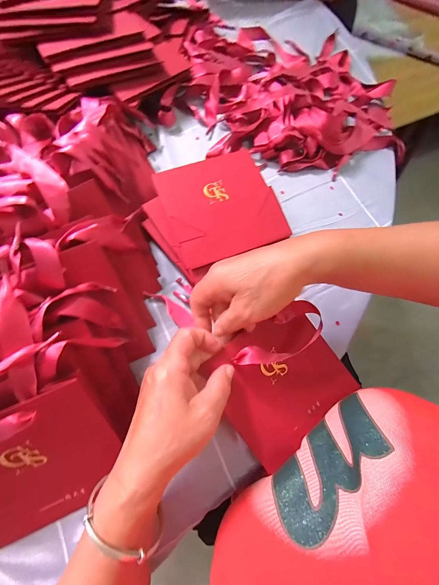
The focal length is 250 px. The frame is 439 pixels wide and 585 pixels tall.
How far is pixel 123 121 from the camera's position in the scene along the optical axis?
0.351 metres

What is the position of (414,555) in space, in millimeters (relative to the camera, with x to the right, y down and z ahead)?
(113, 152, 146)

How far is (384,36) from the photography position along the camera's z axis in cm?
108.1

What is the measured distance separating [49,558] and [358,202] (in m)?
0.542

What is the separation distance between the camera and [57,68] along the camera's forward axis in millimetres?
338

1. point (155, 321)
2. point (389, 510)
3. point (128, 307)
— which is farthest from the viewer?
point (155, 321)

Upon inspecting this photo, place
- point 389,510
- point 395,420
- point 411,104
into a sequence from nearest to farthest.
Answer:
point 389,510
point 395,420
point 411,104

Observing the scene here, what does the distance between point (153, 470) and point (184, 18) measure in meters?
0.707

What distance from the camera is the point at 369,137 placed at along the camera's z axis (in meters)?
0.398

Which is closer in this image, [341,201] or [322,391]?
[322,391]

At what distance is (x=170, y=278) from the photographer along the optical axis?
0.327 meters

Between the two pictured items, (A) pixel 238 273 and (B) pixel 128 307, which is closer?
(A) pixel 238 273

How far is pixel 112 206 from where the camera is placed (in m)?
0.280

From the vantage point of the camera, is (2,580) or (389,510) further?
(2,580)

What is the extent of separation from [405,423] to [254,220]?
0.816 ft

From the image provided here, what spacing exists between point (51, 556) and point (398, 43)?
1782 mm

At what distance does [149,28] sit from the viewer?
399 millimetres

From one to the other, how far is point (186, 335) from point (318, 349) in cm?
16.0

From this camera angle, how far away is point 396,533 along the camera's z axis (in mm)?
155

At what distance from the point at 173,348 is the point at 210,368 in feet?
0.185

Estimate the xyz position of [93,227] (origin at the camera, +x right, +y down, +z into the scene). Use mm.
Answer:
(-124, -63, 247)

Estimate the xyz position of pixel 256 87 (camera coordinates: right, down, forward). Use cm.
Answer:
(6.0, -33.9, 41.8)

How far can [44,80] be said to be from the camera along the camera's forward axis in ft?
1.093
